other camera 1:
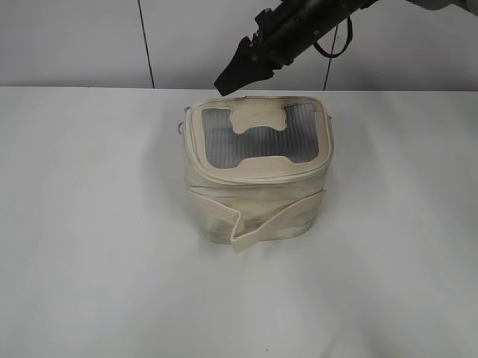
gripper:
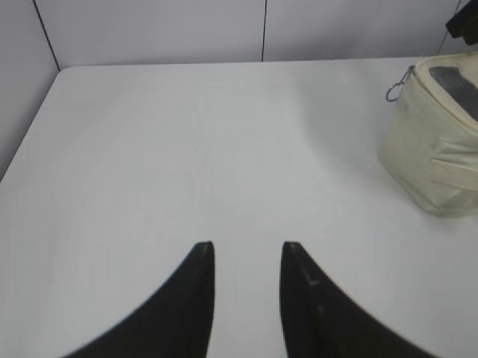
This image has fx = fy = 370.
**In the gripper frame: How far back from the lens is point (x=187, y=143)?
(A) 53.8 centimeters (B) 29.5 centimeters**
A

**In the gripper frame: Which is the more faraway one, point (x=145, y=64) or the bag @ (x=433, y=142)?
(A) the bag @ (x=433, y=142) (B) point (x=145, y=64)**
B

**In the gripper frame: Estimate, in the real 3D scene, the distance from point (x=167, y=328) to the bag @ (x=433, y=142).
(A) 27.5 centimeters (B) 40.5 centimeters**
B

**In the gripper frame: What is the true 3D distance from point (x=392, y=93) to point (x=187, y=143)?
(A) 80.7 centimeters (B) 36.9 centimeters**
B

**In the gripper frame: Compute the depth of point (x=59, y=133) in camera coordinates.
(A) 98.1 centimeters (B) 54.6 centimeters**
B

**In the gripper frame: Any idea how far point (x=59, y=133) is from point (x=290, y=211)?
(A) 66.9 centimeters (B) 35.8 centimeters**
B

